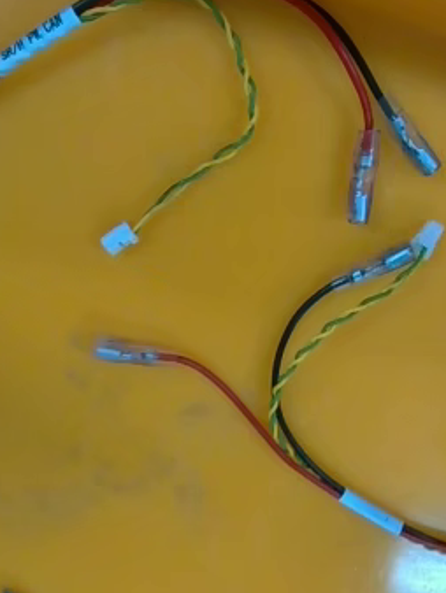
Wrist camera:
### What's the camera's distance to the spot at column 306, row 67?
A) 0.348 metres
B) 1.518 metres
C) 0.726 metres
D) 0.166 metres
D

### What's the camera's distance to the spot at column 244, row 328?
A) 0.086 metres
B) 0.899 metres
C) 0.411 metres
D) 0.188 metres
D

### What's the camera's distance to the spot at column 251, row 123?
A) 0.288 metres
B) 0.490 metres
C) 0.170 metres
C

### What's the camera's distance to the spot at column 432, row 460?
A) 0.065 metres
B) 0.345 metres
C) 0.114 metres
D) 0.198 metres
D

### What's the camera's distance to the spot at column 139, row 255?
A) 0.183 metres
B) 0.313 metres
A

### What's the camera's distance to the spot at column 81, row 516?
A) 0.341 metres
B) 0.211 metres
B

